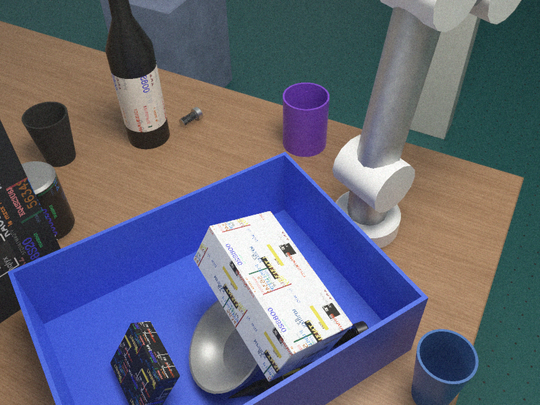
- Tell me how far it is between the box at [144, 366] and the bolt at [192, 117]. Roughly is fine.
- 529mm
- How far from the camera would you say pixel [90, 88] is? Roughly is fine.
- 1135mm
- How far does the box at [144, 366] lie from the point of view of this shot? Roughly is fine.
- 639mm
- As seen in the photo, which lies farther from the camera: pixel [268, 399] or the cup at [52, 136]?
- the cup at [52, 136]
